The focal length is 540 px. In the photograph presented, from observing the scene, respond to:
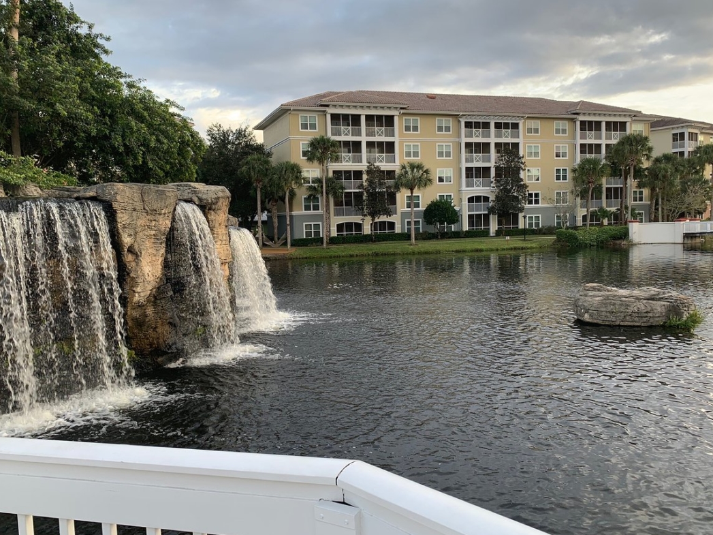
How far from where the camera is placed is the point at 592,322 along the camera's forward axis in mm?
16156

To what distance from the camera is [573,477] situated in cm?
728

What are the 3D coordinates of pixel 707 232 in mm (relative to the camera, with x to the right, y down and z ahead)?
(32900, -3252, 50539)

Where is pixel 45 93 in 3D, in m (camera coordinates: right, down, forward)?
(-11.49, -6.44, 20.05)

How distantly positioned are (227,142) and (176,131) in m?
34.7

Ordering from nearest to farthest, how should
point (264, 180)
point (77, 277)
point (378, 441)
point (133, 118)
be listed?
point (378, 441) → point (77, 277) → point (133, 118) → point (264, 180)

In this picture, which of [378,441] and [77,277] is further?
[77,277]

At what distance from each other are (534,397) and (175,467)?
928 cm

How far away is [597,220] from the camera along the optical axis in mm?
67489

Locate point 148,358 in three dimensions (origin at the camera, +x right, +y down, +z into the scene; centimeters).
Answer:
(-499, 218, 1305)

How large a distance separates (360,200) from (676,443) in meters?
52.3

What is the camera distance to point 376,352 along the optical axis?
13.8m

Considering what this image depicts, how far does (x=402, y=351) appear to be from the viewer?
546 inches

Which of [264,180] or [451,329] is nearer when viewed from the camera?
[451,329]

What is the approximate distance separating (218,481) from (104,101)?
2649 centimetres

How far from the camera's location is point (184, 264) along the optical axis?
1431cm

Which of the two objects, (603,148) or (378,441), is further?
(603,148)

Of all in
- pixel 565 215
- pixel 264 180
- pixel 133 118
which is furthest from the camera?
pixel 565 215

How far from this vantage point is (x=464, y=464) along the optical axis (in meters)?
7.70

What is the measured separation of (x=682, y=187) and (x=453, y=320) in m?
58.7

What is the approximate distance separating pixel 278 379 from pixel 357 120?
5112 cm

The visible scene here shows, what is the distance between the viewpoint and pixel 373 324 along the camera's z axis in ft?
56.5

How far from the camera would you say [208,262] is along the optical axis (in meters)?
15.3
